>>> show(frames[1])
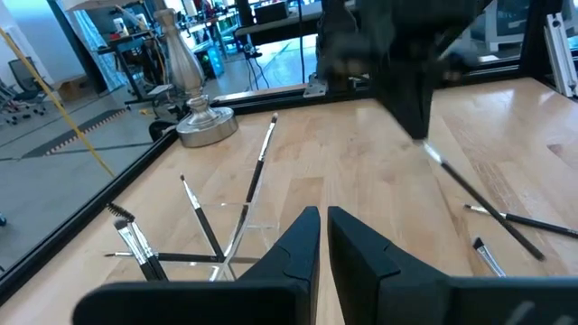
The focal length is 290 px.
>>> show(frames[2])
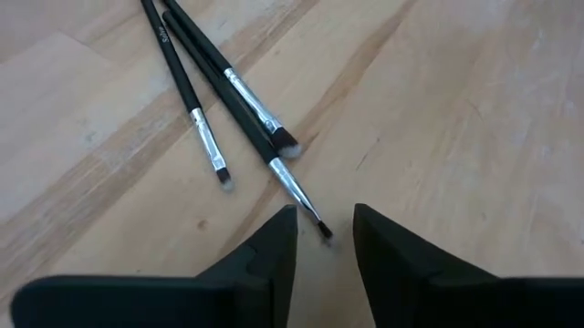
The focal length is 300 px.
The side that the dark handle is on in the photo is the left.
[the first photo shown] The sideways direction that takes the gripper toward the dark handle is right.
